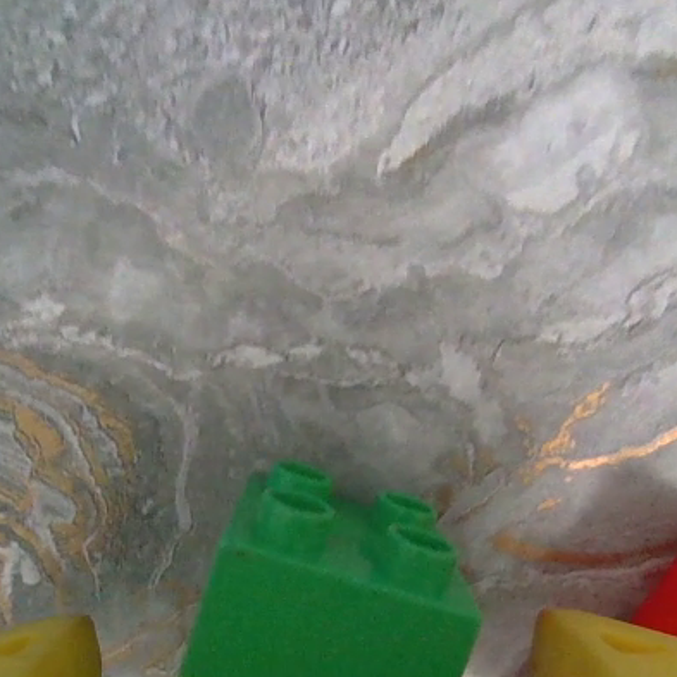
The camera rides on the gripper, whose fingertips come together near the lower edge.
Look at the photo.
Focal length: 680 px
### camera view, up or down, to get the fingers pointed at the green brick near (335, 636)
Up.

